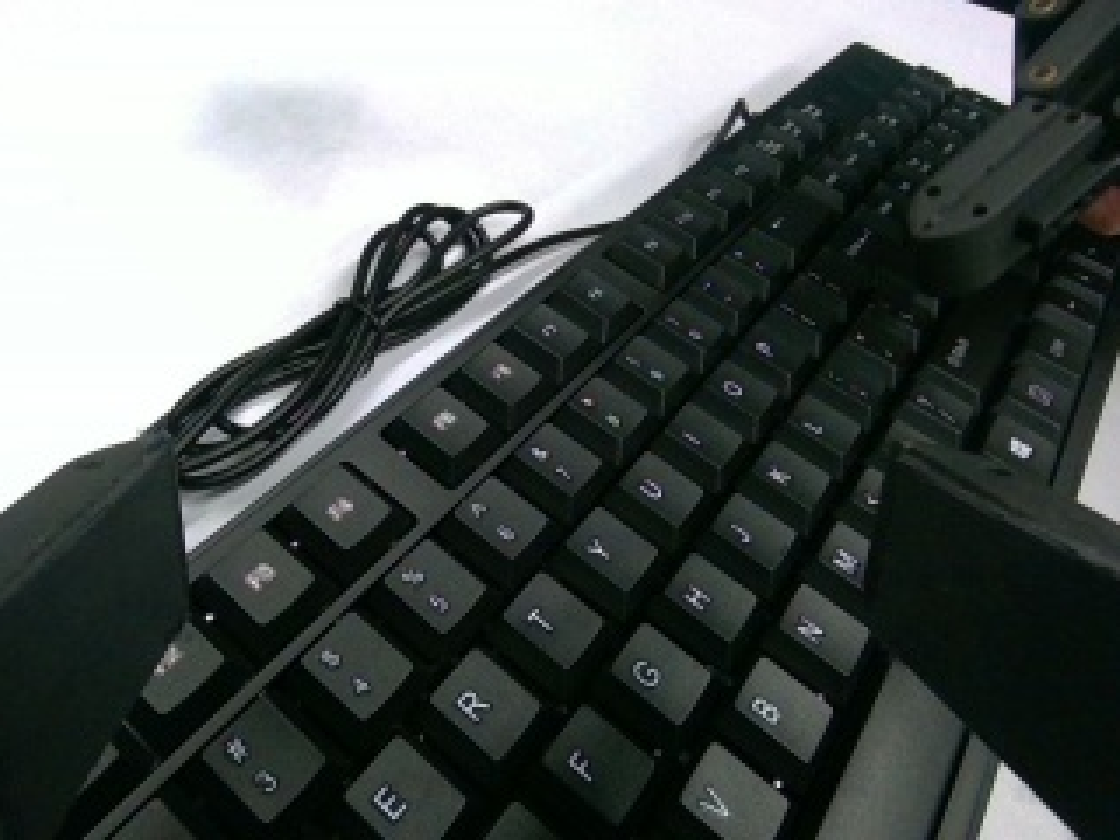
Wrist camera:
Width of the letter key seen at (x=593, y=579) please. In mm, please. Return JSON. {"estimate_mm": 14}
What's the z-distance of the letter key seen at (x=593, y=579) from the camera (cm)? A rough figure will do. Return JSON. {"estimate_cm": 14}
